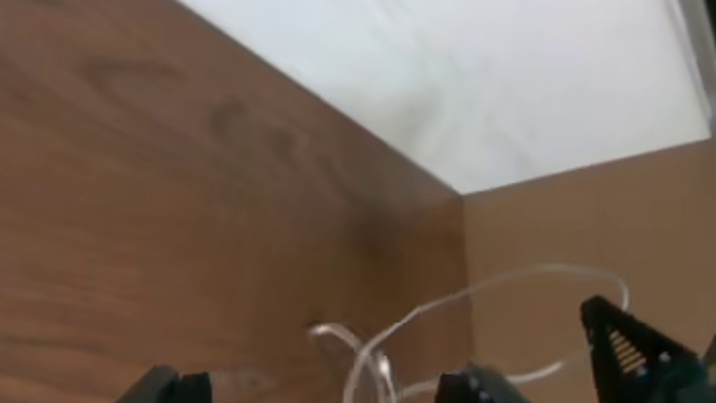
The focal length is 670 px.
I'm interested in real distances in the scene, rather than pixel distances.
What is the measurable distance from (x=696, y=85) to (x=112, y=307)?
2.132 ft

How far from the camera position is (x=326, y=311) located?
0.677 meters

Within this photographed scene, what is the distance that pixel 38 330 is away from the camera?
0.400 meters

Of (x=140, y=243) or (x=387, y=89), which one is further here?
(x=387, y=89)

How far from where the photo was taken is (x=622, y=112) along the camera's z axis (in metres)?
0.800

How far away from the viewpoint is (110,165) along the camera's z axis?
470 millimetres

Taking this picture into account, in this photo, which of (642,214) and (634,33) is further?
(642,214)

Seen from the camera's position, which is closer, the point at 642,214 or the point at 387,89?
the point at 387,89

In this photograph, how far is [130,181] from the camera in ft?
1.591

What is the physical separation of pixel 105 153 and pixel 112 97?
4.5 cm

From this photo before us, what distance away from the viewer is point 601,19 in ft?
2.024

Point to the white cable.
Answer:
(381, 373)

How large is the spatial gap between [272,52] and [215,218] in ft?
0.614

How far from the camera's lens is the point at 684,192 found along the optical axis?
0.881 meters

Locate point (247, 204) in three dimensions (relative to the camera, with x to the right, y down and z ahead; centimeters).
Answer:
(-10.0, 0.2, 59.9)

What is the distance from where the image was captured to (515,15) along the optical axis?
0.607m

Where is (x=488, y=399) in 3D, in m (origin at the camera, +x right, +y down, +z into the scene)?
(0.016, 0.024, 0.084)

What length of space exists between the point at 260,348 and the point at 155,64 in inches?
10.01
